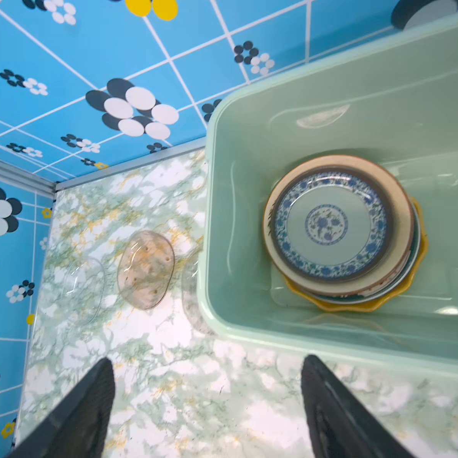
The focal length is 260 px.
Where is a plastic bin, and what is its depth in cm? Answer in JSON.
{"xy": [435, 101], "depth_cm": 26.8}
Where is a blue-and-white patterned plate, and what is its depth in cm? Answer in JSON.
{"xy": [330, 215], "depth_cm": 34.8}
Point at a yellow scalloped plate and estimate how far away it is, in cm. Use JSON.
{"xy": [369, 306], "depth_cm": 32.4}
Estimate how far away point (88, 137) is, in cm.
56.8
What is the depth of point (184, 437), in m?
0.41
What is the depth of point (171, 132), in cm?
55.1
